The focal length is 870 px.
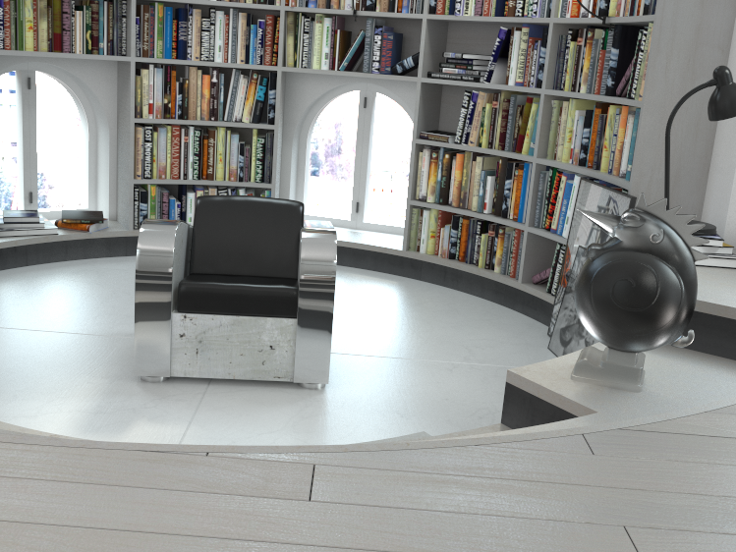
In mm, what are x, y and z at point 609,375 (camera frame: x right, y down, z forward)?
(697, 288, 2543)

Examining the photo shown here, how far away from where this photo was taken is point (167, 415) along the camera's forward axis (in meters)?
3.34

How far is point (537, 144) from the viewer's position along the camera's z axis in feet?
16.0

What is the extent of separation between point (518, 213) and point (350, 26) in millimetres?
1790

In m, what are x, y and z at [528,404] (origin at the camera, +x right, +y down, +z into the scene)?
(0.47, 0.37, 2.57)

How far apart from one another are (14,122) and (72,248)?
61.5 feet

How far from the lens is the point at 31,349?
3.91 metres

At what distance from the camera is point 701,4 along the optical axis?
3846 millimetres

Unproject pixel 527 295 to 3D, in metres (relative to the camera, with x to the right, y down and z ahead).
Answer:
(0.91, 0.11, 5.05)

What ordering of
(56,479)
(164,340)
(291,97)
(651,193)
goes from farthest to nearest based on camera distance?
(291,97) → (651,193) → (164,340) → (56,479)

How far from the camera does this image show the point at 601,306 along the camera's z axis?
2.45 m

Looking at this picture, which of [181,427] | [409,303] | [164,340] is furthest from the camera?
[409,303]

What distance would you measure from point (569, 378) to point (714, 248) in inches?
48.7

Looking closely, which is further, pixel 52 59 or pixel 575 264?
pixel 52 59

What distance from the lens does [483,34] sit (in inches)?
215

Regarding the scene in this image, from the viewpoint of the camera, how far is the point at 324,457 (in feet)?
5.21

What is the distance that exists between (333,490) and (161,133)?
178 inches

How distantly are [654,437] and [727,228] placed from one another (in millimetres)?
2308

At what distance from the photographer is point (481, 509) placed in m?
1.45

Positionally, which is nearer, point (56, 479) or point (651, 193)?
point (56, 479)

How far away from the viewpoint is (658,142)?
13.1ft

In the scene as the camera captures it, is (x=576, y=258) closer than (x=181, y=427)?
No

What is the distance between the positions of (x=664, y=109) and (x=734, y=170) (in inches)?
16.6
